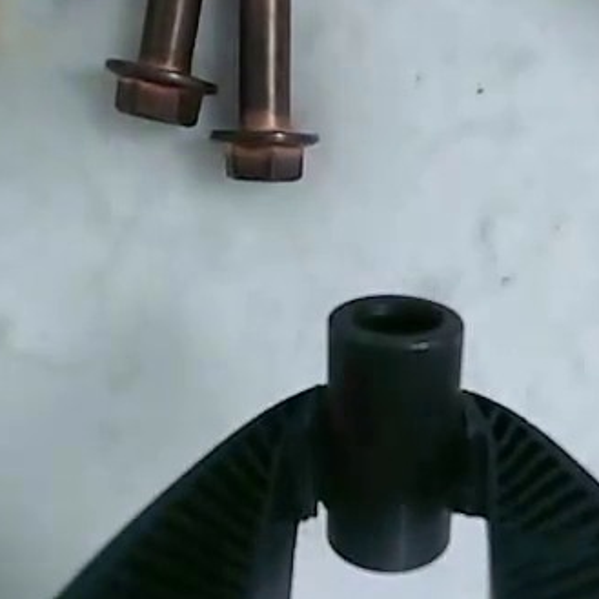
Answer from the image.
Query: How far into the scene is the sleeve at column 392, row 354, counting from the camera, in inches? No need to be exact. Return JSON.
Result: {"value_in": 4}
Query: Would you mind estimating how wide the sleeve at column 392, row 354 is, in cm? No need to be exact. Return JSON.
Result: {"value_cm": 2}
